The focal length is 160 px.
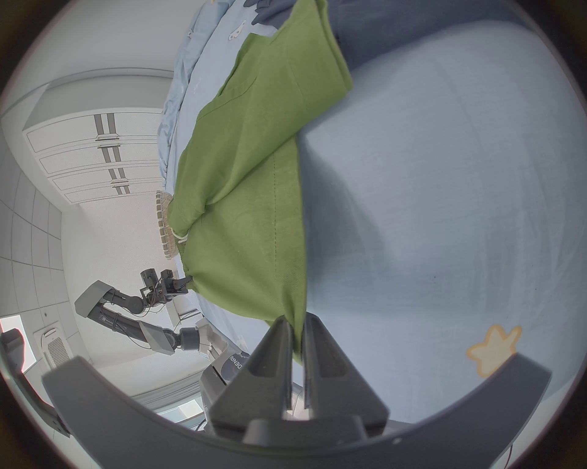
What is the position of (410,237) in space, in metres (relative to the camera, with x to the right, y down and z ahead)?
(0.056, 0.001, 0.065)

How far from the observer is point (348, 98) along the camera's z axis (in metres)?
0.071

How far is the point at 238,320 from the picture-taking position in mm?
242

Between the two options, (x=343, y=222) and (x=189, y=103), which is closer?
(x=343, y=222)

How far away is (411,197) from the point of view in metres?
0.062

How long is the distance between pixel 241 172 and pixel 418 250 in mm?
132

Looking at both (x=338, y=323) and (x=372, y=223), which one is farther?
(x=338, y=323)

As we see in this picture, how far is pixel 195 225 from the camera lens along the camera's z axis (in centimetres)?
25.3

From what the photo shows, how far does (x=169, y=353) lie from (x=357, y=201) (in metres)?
0.609

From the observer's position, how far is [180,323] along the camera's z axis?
2449mm

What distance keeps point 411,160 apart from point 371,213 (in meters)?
0.033

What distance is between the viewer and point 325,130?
0.086 meters

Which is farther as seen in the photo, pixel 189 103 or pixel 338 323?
pixel 189 103

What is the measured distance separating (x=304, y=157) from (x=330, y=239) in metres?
0.058

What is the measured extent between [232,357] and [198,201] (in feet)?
1.030

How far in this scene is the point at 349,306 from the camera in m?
0.094

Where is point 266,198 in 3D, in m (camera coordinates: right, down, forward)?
(-0.019, -0.027, 0.114)

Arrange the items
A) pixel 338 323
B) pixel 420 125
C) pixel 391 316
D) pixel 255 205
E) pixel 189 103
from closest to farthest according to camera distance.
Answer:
1. pixel 420 125
2. pixel 391 316
3. pixel 338 323
4. pixel 255 205
5. pixel 189 103

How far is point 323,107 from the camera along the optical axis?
0.077 metres

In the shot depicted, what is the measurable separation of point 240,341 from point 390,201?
330 mm

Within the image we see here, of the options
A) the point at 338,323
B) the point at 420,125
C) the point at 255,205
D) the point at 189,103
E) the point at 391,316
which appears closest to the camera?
the point at 420,125

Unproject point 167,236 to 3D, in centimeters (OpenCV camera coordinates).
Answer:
(-41.2, 0.4, 44.0)

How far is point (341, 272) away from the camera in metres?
0.095
